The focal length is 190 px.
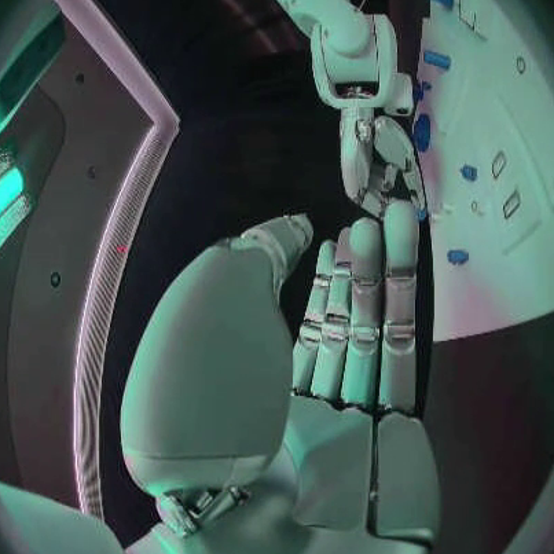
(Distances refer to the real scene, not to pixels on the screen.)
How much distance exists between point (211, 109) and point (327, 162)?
1.106 m

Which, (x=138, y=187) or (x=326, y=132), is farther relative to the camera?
(x=138, y=187)

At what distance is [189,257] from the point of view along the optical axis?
0.893 meters

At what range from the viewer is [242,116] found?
1055 mm

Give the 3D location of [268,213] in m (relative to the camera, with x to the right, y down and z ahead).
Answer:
(-0.036, -0.223, 0.804)

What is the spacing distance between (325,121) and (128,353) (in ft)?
5.120

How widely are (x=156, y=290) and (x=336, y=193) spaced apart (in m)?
1.012

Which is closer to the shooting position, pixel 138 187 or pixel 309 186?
pixel 309 186

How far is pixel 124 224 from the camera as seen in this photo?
105.3 cm

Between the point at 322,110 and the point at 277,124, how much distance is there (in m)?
0.263

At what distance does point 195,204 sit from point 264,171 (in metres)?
0.421

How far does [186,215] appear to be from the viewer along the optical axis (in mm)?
978

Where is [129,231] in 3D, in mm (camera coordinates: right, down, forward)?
(-1064, -275, 1084)

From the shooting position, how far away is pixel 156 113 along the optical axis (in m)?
1.205

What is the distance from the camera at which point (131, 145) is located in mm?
1073

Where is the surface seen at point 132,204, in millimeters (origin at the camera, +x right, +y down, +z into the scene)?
(-1071, -446, 1099)

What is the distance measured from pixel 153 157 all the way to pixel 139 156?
0.118 m

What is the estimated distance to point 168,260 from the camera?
3.093 ft

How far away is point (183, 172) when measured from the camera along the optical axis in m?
1.100

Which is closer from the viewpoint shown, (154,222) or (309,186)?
(309,186)

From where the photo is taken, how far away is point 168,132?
1.295 m
